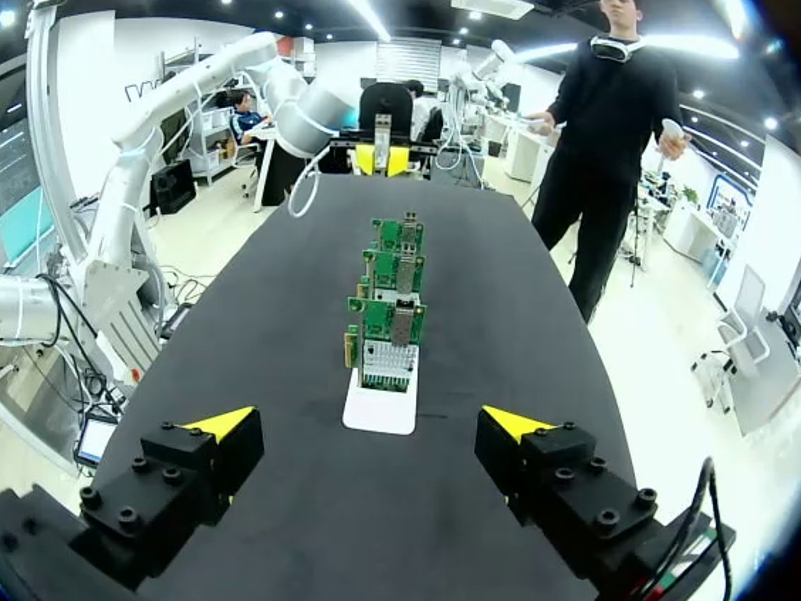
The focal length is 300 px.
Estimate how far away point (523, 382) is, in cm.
35.4
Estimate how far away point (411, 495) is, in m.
0.25
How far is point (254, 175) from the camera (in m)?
2.97
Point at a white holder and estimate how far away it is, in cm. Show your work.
Position in the image: (372, 409)
Edges: (346, 394), (416, 397)
Apparent size = √((416 - 346)² + (397 - 394)²) = 70 px
Actual size ≈ 8.0 cm
Distance from the camera = focal length · actual size / apparent size = 300 · 8.0 / 70 = 34.3 cm
